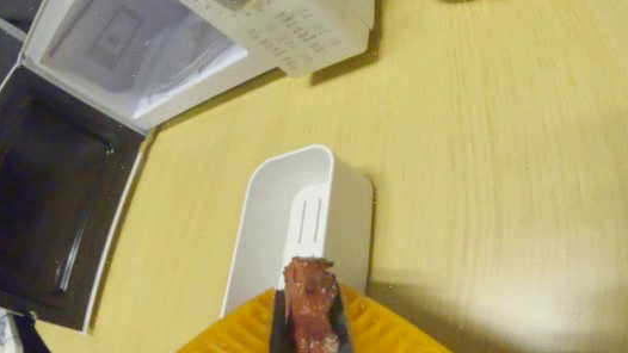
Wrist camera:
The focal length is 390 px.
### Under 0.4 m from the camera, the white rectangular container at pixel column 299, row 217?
yes

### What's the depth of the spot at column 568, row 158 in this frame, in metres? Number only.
0.163

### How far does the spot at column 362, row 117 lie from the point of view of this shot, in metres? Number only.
0.274

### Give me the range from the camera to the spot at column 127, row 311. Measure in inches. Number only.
14.7

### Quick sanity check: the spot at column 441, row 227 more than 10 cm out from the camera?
yes

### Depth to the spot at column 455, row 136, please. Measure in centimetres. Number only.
21.6

